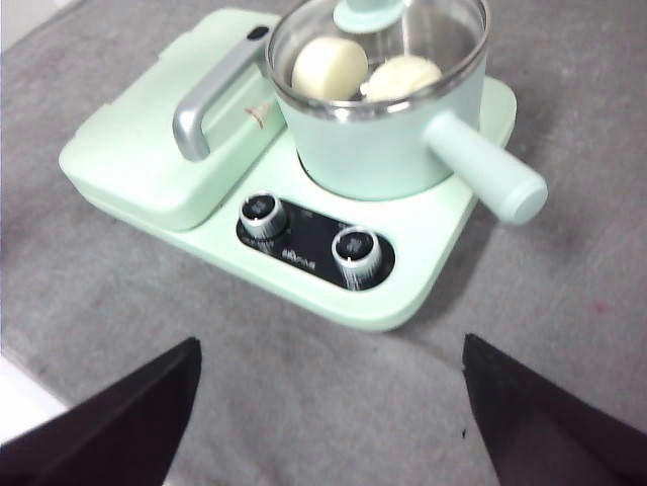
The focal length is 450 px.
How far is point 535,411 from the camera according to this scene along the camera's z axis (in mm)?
86

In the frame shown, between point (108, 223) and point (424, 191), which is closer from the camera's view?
point (424, 191)

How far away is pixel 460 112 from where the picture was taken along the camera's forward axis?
11.94 inches

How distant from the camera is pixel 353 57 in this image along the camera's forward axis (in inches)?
14.01

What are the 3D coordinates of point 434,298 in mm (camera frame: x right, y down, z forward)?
(80, 44, 356)

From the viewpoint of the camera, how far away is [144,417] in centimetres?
9.2

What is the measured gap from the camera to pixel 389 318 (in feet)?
0.980

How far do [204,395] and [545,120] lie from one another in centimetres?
38.9

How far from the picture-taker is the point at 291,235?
345mm

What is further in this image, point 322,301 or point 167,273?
point 167,273

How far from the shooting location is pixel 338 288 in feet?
1.024

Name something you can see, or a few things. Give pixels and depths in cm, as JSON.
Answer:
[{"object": "steamer", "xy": [378, 122], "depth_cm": 28.5}]

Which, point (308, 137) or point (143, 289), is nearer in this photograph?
point (308, 137)

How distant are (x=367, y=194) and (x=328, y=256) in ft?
0.191

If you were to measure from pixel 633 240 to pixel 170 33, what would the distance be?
649mm

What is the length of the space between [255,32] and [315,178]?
137 millimetres

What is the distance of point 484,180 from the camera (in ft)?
0.872

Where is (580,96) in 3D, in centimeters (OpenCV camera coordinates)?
(24.2, -14.1, 44.5)
